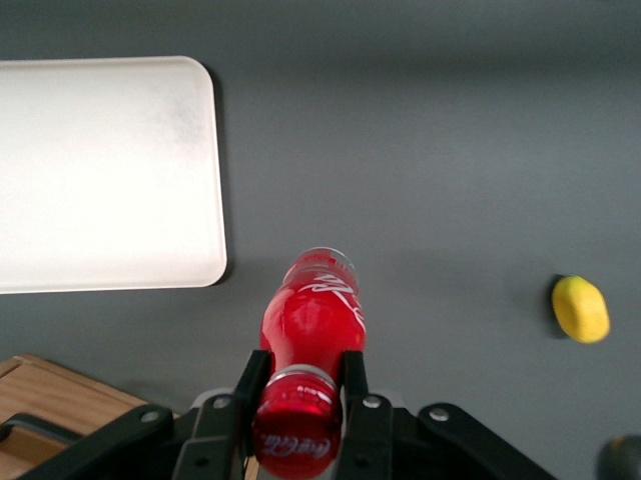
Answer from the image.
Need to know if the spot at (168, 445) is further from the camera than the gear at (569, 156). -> There isn't a gear in this view.
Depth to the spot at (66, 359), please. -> 49.9 centimeters
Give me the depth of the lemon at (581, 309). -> 44.8 centimeters
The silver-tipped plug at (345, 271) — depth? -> There isn't a silver-tipped plug in this view.
